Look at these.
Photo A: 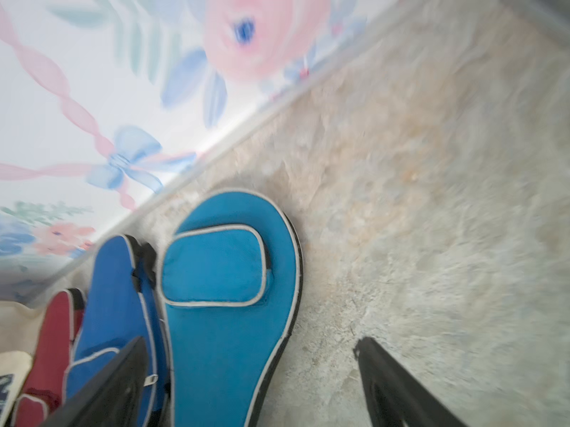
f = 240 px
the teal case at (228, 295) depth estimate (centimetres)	23.0
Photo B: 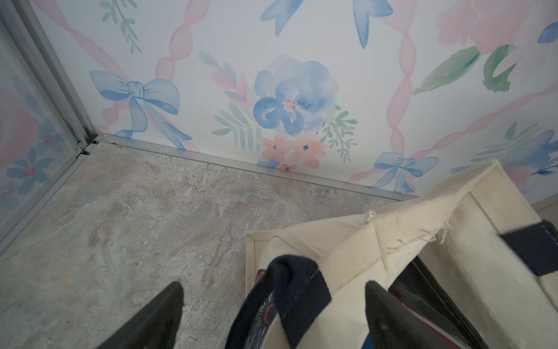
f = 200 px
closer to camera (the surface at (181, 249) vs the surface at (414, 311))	surface at (414, 311)
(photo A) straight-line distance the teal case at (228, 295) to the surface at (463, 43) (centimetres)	30.6
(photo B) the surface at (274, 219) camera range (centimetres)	36.1
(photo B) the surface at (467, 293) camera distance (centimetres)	19.9
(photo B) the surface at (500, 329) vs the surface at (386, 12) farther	surface at (386, 12)
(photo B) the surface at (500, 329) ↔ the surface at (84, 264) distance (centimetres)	46.2
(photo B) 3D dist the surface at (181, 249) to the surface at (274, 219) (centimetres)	15.7
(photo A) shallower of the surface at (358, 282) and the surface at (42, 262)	surface at (358, 282)
